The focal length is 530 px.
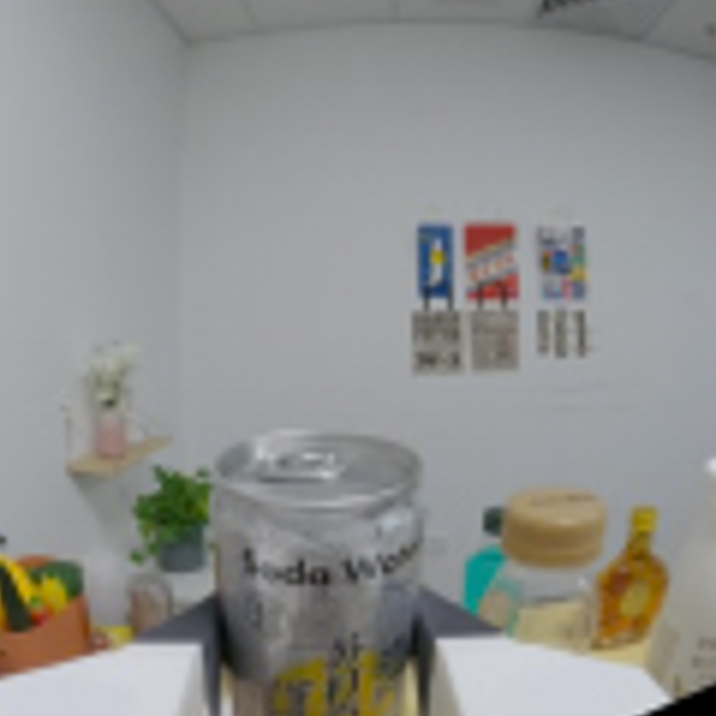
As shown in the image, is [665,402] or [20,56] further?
[665,402]

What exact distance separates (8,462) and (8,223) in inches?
21.79

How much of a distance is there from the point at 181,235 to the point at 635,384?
197.2cm

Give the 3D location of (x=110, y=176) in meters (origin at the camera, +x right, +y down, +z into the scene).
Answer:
(-0.765, -0.573, 1.432)

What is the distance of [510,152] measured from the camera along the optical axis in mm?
1919

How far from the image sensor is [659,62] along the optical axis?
184.6 centimetres

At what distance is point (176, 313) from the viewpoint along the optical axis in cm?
200.5

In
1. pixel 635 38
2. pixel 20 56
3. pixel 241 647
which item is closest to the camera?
pixel 241 647

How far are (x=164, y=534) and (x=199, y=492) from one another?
0.509 ft

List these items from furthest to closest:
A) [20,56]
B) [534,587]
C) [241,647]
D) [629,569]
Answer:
[20,56], [629,569], [534,587], [241,647]

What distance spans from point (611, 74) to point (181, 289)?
2121 millimetres

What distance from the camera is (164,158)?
1.84 m

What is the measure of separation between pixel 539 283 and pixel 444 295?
15.20 inches

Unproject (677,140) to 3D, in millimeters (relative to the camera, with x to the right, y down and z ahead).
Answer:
(1472, -955, 1867)

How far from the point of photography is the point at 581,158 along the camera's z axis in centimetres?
190.1

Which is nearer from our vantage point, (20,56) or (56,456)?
(20,56)

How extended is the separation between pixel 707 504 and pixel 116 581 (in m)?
0.69

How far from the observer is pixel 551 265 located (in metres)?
1.93

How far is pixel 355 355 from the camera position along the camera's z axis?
200.1 cm

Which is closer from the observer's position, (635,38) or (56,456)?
(56,456)

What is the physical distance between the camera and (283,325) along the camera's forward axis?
2012 millimetres

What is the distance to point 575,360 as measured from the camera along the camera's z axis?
1.95 metres

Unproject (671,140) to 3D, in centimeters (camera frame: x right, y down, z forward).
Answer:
(143.5, -94.9, 187.0)
